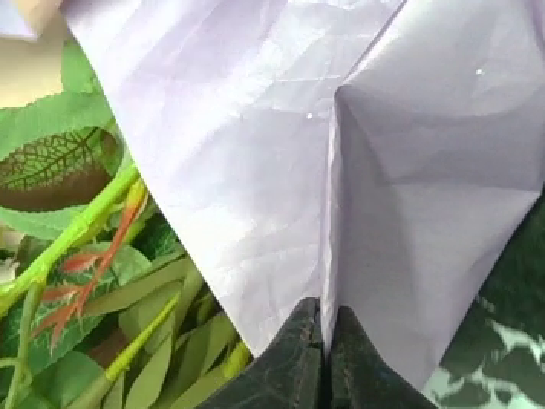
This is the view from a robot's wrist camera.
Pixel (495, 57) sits 13.0 centimetres from the camera.
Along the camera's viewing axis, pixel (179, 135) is 16.8 centimetres out.
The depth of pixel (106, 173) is 18.6 centimetres.
